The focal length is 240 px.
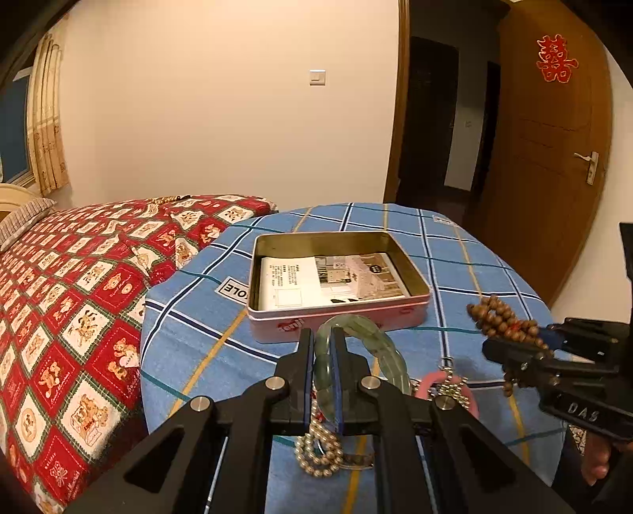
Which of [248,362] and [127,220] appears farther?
[127,220]

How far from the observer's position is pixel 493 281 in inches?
12.87

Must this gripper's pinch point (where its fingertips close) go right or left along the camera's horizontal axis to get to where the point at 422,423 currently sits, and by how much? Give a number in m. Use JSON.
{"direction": "right", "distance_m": 0.032}

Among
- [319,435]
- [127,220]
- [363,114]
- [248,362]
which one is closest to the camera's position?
[319,435]

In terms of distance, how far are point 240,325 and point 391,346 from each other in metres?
0.175

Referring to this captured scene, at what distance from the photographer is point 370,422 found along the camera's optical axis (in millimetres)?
62

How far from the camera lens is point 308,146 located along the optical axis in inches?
50.29

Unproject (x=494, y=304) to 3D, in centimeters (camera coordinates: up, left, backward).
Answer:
(-2.3, -12.8, -14.3)

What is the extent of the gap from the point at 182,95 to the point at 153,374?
1.702 meters

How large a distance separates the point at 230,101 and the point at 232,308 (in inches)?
56.45

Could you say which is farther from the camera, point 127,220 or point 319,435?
point 127,220

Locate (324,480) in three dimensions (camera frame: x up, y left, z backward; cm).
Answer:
(-15.1, -0.4, -12.8)

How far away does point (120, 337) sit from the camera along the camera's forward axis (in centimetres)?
22.8

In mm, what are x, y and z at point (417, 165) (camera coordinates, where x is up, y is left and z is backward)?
(1317, -1216, -2623)

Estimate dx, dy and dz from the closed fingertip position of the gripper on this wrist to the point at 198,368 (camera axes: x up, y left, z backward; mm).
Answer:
(-57, 114, -68)

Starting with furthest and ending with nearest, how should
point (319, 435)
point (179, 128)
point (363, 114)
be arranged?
point (179, 128)
point (363, 114)
point (319, 435)

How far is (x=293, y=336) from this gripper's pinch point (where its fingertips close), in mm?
118

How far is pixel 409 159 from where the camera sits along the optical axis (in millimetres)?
2580

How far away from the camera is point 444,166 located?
2605mm

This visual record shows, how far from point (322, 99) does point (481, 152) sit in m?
2.517

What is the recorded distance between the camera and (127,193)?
1516 millimetres

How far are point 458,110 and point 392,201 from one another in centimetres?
207.9

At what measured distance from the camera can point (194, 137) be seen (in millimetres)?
1264

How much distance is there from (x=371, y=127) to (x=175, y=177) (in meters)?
1.355

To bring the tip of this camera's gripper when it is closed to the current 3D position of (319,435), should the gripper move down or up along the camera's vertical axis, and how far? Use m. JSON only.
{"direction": "down", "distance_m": 0.089}

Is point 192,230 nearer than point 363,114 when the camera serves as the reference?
Yes

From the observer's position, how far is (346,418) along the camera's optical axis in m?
0.064
